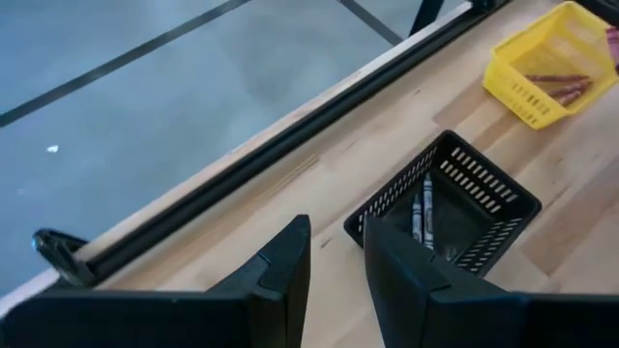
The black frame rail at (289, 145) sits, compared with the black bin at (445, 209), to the left in the photo.
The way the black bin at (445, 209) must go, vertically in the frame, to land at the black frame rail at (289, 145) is up.
